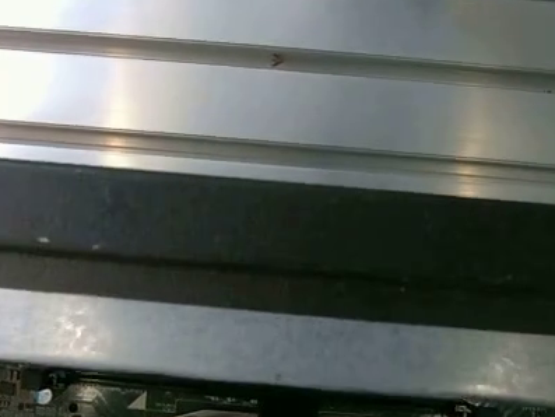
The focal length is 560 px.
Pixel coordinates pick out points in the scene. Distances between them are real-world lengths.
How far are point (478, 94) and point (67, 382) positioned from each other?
196 millimetres

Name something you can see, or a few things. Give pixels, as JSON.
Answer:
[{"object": "case wall", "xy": [228, 342]}]

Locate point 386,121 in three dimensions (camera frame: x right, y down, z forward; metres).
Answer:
(0.045, -0.036, 0.232)

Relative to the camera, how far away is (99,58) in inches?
8.98

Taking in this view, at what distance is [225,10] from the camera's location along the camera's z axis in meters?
0.23

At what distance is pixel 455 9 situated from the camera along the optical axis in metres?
0.24

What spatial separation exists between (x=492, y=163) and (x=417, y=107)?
3.9 cm

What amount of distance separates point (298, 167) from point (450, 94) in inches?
2.79

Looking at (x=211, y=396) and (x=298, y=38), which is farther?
(x=298, y=38)

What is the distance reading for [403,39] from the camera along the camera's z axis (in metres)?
0.23

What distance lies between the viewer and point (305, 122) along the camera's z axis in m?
0.23

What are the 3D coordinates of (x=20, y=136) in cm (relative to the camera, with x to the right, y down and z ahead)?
(-10.7, -3.0, 22.5)

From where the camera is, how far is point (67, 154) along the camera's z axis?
224 millimetres

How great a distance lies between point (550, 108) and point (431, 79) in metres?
0.05

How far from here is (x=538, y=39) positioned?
238 mm

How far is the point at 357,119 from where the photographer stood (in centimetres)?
23.2

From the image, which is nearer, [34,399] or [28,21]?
[34,399]
